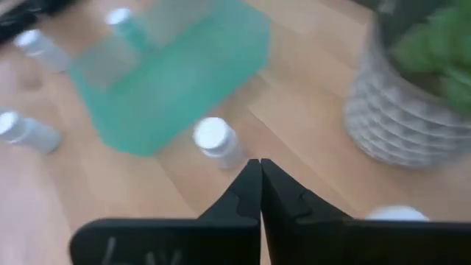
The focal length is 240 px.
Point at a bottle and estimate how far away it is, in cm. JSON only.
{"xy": [215, 136], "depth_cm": 24.0}
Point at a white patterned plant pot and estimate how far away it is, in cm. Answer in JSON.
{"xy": [406, 129], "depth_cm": 19.2}
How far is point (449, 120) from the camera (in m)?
0.162
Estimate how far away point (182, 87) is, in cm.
36.9
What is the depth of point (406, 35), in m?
0.160
